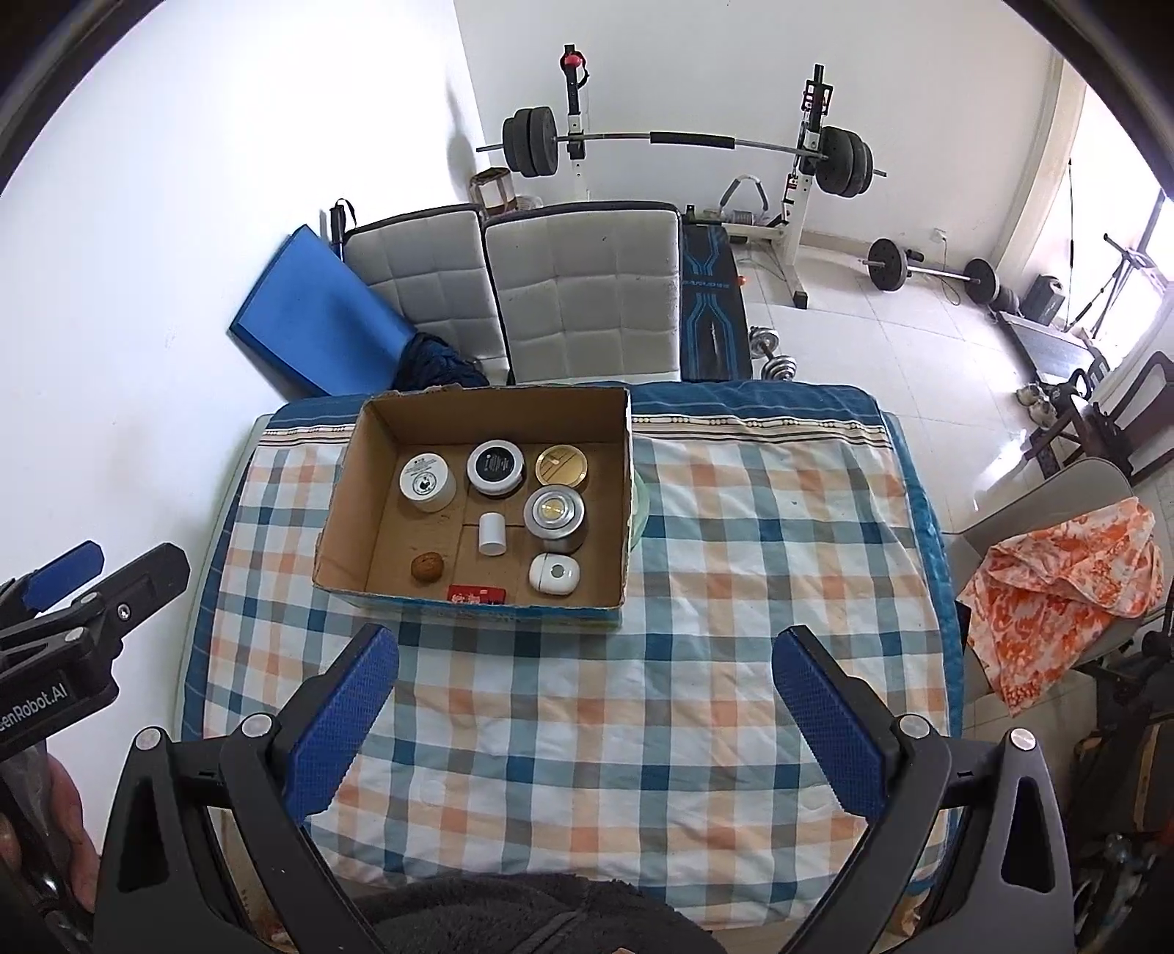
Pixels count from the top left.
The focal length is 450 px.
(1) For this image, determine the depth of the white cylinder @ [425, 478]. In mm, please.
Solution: 540 mm.
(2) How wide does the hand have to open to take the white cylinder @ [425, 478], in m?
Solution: 0.067 m.
